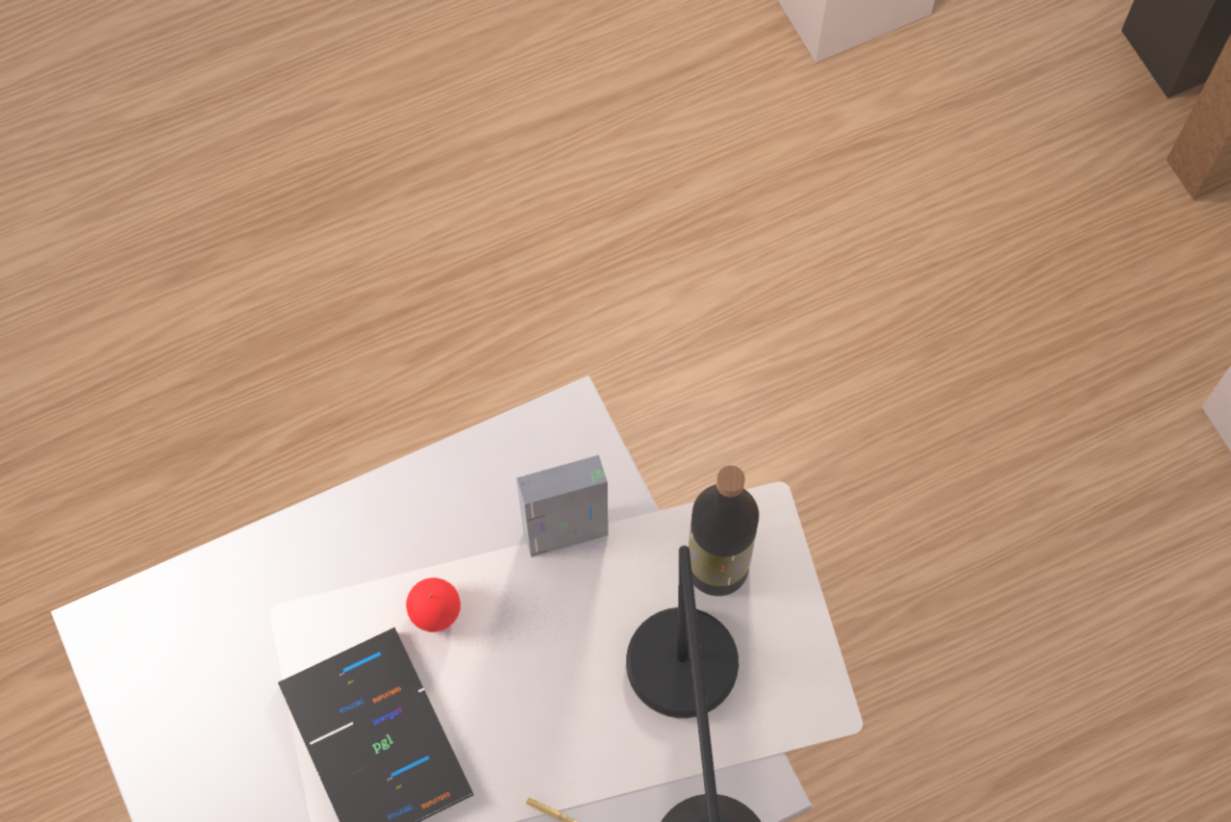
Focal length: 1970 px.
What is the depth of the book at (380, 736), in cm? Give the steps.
Real span ~ 15.0 cm
Edge pixels: (315, 767), (434, 711)
Apparent span = sqrt((434 - 315)**2 + (767 - 711)**2) = 132 px
Distance from the camera = focal length * real span / apparent span = 1970 * 15.0 / 132 = 223.9 cm
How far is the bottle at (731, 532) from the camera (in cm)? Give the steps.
Real span ~ 7.3 cm
Edge pixels: (690, 525), (755, 536)
Apparent span = sqrt((755 - 690)**2 + (536 - 525)**2) = 66 px
Distance from the camera = focal length * real span / apparent span = 1970 * 7.3 / 66 = 217.9 cm
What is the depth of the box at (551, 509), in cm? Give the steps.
Real span ~ 10.2 cm
Edge pixels: (521, 518), (606, 494)
Apparent span = sqrt((606 - 521)**2 + (518 - 494)**2) = 88 px
Distance from the camera = focal length * real span / apparent span = 1970 * 10.2 / 88 = 228.3 cm
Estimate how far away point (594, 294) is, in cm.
340.1
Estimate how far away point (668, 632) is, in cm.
234.0
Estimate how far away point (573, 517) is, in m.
2.308
